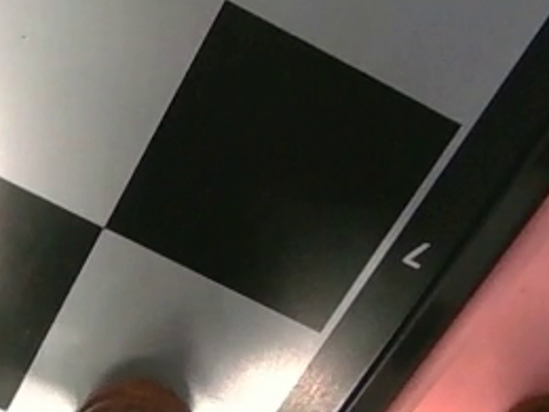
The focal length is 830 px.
I want to know how far the board at (20,51) is from the camera. Use a full sentence. From the look of it, the board at (20,51) is 9.4 cm from the camera.
The point at (218,174) or the point at (499,387), farther from camera? Use a full sentence. In this photo, of the point at (218,174) and the point at (499,387), the more distant one is the point at (499,387).
Estimate how far from the lens the point at (123,288) is. Use a full sentence. The z-distance from the camera to the point at (123,288) is 10.6 cm.
Taking depth into account, what's the distance between the board at (20,51) and the point at (123,288)? Use a full sentence. The board at (20,51) and the point at (123,288) are 3.3 cm apart.
Estimate depth: the point at (157,322). Use a full sentence. The point at (157,322) is at a depth of 10.8 cm.
Give me the depth of the point at (324,45). Use a full sentence. In camera coordinates, the point at (324,45) has a depth of 9.8 cm.
Is the separation between the point at (357,66) and the camera under 5.5 cm? (yes/no) No
What's the 3D distance the point at (157,322) to the point at (176,391)? Use a full sentence. The distance from the point at (157,322) to the point at (176,391) is 1.1 cm.
